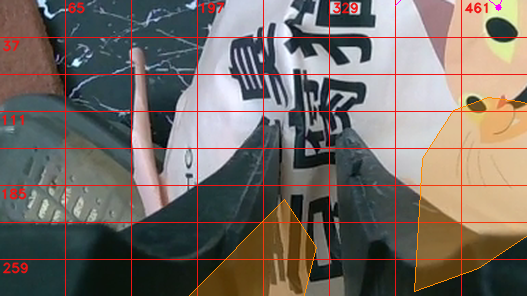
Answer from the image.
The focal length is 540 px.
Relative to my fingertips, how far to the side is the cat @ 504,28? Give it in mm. right: 62mm
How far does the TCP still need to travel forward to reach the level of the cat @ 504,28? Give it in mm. 40mm
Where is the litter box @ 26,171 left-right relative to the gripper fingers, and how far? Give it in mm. left: 152mm
